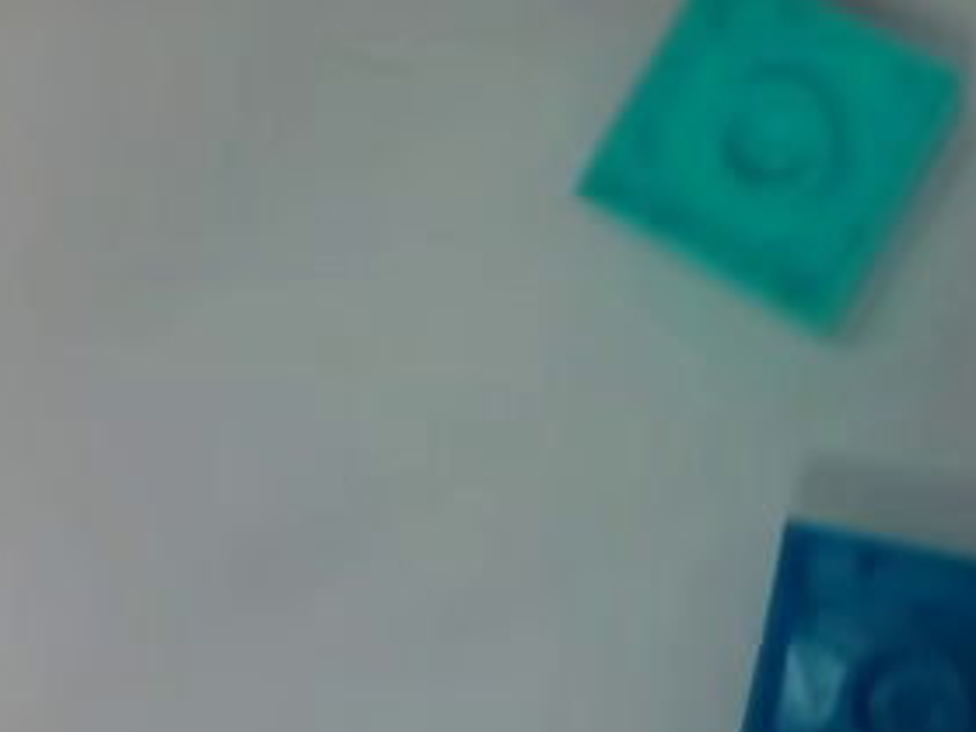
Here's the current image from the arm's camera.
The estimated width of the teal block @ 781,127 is 1.3 in.
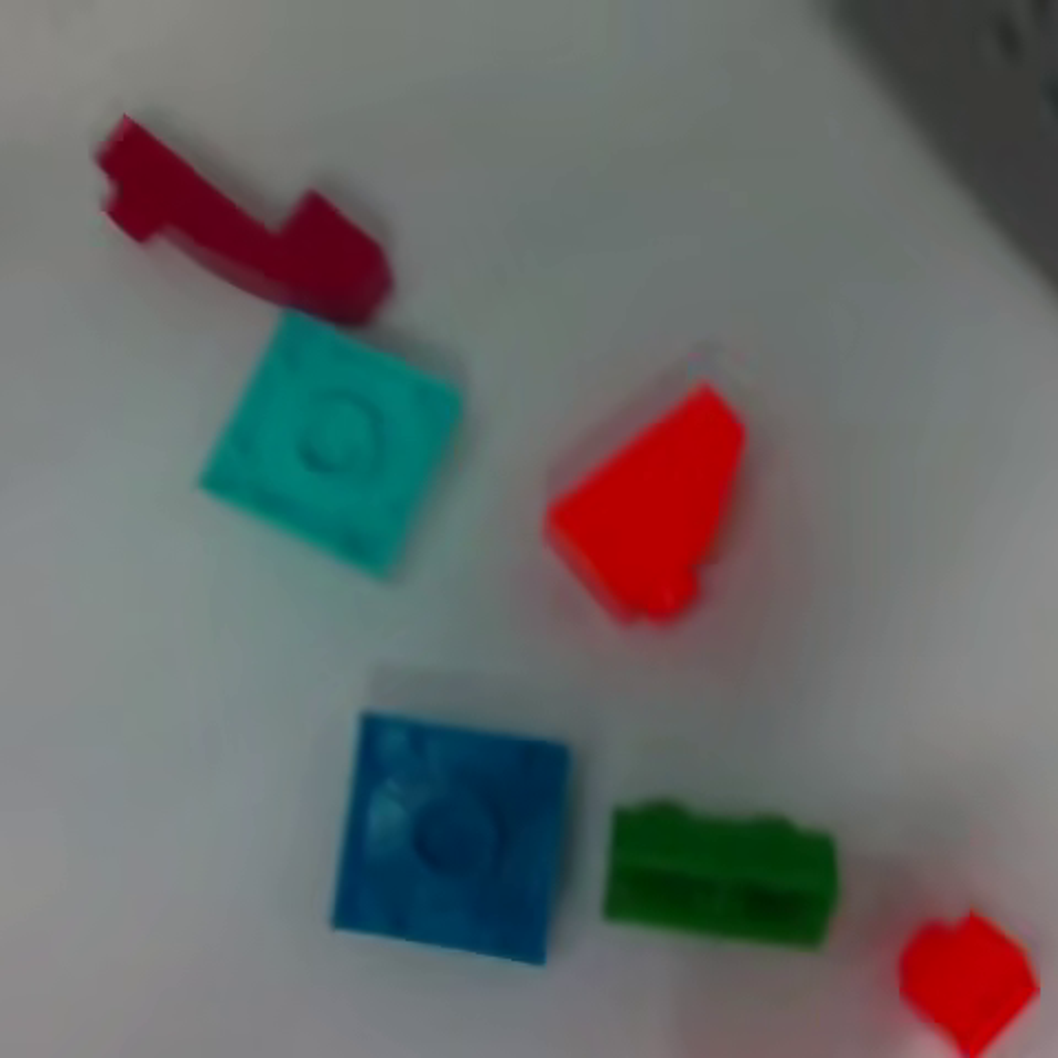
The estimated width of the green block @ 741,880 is 0.7 in.
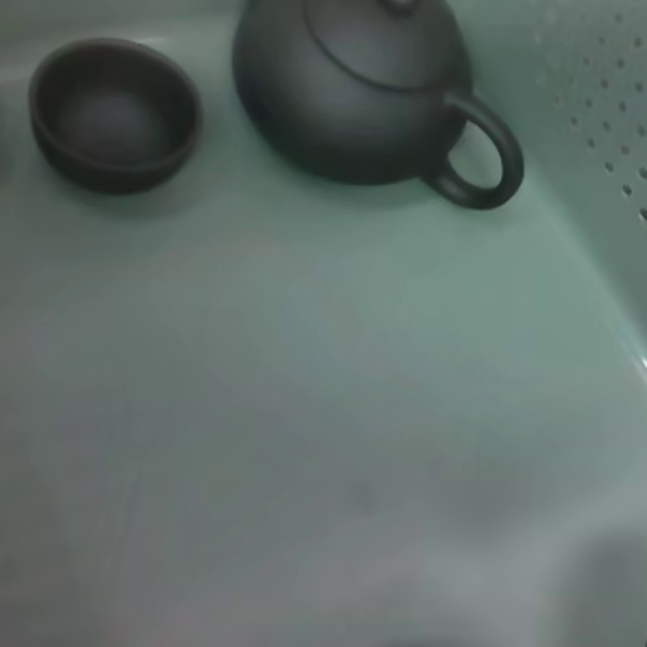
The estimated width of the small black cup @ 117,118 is 2.0 in.
